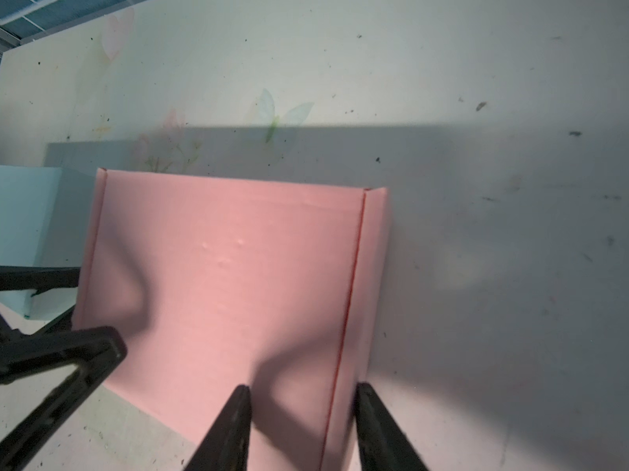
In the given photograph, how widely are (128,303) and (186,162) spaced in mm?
106

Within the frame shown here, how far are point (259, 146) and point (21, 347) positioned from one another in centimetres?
13.8

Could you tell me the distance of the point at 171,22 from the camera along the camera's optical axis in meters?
0.23

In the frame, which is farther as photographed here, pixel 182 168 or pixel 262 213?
pixel 182 168

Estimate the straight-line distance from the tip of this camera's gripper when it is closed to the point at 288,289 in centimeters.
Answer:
3.6

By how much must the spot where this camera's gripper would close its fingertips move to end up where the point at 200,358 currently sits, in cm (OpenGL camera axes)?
(-4.0, 0.8, -1.1)

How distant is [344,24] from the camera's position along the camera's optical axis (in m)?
0.16

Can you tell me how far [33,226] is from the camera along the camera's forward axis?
7.19 inches

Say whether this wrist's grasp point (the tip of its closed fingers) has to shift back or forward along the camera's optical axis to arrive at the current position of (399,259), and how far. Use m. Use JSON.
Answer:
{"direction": "forward", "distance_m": 0.034}

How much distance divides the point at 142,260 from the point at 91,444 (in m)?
0.17

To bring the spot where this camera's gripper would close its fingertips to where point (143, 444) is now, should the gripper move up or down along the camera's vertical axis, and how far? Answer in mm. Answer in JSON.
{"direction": "down", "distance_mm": 76}

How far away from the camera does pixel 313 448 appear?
83 mm

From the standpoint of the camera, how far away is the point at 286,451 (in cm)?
8.6

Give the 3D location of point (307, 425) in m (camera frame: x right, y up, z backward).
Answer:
(-0.003, -0.058, -0.085)

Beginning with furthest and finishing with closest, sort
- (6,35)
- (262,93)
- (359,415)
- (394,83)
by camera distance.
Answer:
(6,35)
(262,93)
(394,83)
(359,415)

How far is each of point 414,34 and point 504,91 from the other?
0.05 metres

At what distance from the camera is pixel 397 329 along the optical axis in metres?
0.12

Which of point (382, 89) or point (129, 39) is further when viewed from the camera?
point (129, 39)

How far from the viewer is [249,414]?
8.5 centimetres

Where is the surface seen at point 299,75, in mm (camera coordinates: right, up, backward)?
(-9, 91, -165)

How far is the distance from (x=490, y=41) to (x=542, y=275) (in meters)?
0.10

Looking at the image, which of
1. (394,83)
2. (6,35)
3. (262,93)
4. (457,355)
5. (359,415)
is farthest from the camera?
(6,35)

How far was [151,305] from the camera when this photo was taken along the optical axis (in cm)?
11.6

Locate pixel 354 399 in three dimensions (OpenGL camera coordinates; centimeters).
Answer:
(1.3, -5.0, -8.5)

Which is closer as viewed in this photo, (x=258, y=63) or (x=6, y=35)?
(x=258, y=63)

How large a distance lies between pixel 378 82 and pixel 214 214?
0.11 m

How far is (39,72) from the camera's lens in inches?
12.52
